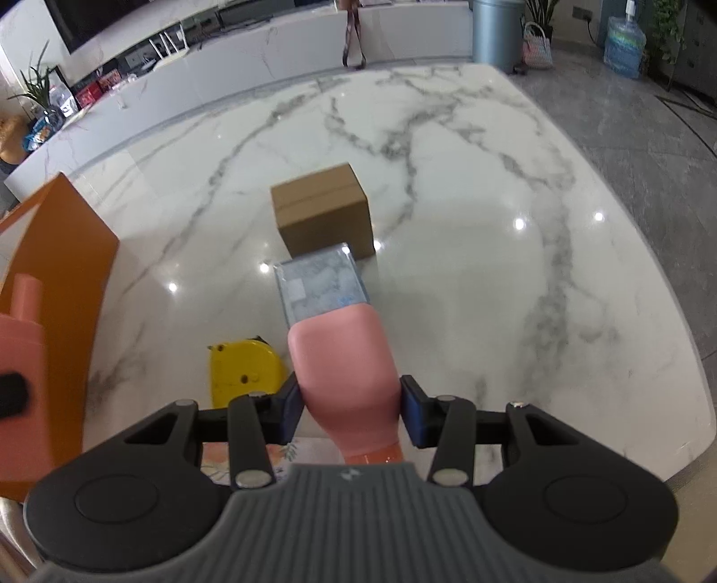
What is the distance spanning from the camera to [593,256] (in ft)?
0.717

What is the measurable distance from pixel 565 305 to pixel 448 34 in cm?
165.6

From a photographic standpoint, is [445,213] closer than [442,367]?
No

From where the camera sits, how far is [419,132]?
0.320 meters

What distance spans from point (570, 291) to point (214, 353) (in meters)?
0.251

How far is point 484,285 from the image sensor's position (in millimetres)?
221

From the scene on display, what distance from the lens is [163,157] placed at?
1.278 feet

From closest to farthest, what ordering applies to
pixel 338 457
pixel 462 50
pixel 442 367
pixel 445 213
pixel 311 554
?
1. pixel 311 554
2. pixel 338 457
3. pixel 442 367
4. pixel 445 213
5. pixel 462 50

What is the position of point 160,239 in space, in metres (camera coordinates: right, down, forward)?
(-0.197, -0.063, 0.298)

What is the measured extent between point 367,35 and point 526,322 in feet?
5.241

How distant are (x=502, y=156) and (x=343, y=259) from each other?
21.5 centimetres

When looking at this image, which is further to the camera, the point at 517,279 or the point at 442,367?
the point at 517,279

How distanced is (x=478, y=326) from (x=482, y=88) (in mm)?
355

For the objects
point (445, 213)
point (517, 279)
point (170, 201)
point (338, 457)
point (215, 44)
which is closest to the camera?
point (338, 457)

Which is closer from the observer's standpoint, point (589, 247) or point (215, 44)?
point (589, 247)

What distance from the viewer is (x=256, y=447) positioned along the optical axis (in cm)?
6.7

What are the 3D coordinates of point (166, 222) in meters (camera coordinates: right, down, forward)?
(-0.198, -0.084, 0.310)

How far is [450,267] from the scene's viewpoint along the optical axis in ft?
0.762

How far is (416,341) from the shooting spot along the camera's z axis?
0.686ft

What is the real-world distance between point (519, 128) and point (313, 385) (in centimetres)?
35.9

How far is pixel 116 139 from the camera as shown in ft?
4.536

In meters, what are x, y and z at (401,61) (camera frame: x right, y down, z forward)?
(0.229, -1.152, 1.302)

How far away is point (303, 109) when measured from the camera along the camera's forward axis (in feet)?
1.249
